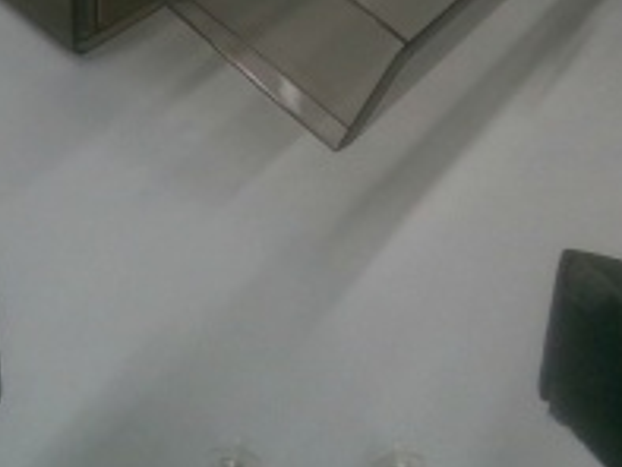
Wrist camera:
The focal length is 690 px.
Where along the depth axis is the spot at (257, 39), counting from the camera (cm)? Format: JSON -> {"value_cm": 14.9}
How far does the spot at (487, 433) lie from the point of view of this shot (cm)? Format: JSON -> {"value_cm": 15.4}
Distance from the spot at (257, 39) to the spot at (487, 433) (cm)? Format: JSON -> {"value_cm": 9.9}
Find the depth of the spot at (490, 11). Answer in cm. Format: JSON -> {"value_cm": 24.1}
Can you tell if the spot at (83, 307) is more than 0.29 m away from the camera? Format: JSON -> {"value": false}
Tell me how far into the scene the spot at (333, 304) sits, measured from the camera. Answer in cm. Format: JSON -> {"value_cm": 16.2}
